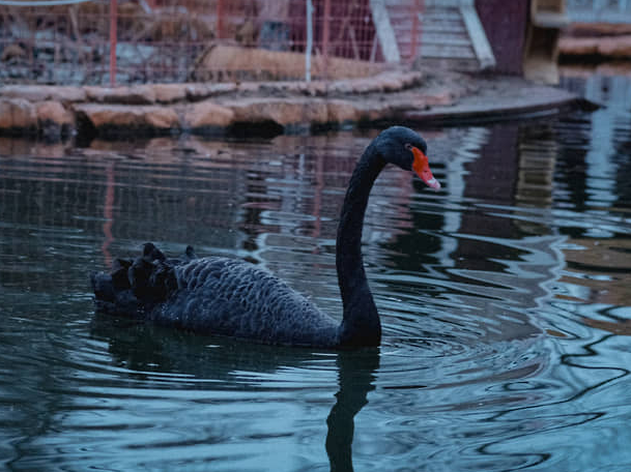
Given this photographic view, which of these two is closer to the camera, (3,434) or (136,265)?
(3,434)

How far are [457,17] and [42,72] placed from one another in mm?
6572

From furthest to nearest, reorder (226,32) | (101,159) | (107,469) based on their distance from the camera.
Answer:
(226,32) > (101,159) > (107,469)

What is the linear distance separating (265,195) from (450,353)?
3.64 m

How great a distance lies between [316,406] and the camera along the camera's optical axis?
3.78 metres

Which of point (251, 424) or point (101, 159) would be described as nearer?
point (251, 424)

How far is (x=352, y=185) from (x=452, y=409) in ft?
3.43

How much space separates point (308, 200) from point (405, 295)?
2585mm

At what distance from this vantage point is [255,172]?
8.90 meters

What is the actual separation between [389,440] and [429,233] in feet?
11.2

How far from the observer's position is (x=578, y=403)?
3.93 meters

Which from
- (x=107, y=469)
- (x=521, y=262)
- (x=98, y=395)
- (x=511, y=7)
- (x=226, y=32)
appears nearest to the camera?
(x=107, y=469)

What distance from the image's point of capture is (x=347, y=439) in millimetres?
3520

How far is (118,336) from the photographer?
457cm

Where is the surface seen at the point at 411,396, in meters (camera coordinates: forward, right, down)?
(3.92, 0.33, 0.55)

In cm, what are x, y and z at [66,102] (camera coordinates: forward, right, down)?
(1051, -227, -122)

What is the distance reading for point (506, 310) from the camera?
16.8ft

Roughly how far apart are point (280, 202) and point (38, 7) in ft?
31.4

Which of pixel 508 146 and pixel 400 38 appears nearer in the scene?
pixel 508 146

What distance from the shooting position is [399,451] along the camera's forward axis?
11.2 ft

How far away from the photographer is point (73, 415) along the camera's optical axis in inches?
140

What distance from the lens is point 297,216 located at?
7.16 meters

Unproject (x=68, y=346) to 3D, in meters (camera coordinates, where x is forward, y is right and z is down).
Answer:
(4.36, -0.94, 0.42)
